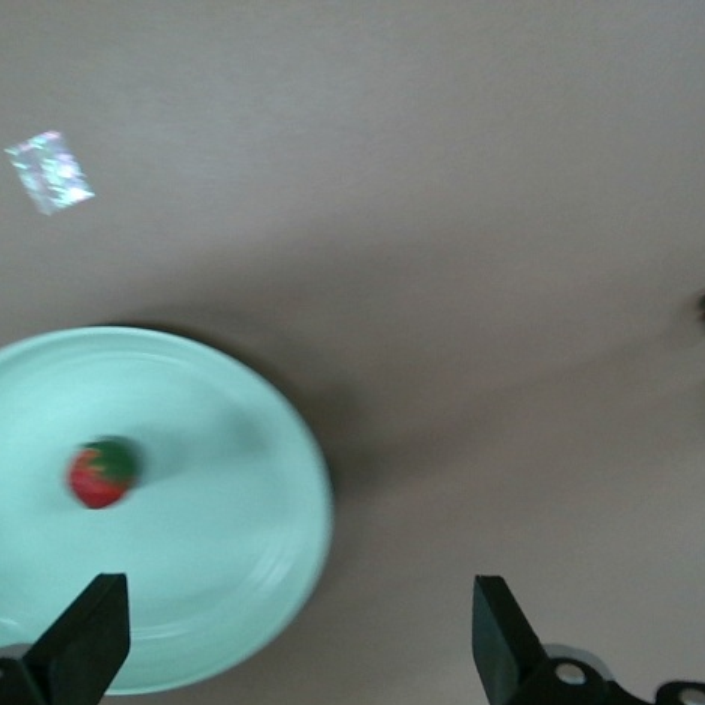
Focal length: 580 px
> Where along the depth axis is the plate at [200, 526], counting from the camera?
About 12.1 inches.
> The plate at [200, 526], relative to the gripper: left side or right side?
Left.
